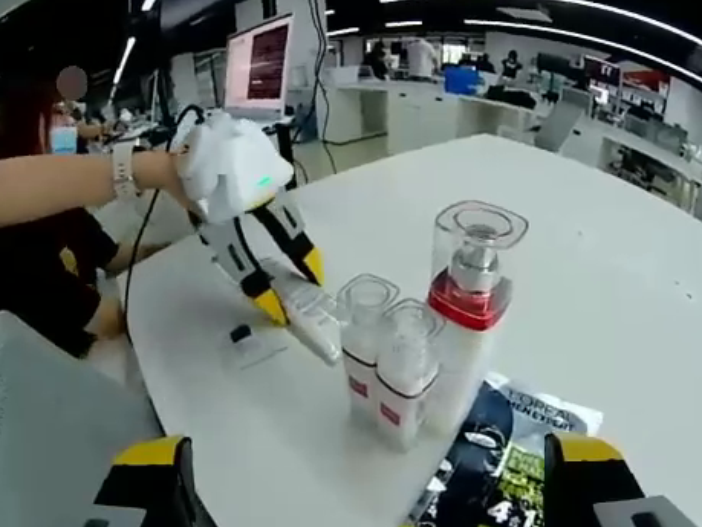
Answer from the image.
Tell me: the point at (427, 213) or the point at (250, 184), which is nearer the camera?
=> the point at (250, 184)
I'd like to know the distance between the point at (427, 213) and the point at (496, 306). (Unit: centimeters)
=> about 38.5 centimeters
Compare the depth of the point at (502, 35) and the point at (496, 306). Which is farther?
=> the point at (502, 35)
distance from camera to the point at (488, 381) in centimeters?
=> about 24.5 centimeters
How do the point at (337, 364) and the point at (609, 283) compare, which is closer to the camera?
=> the point at (337, 364)
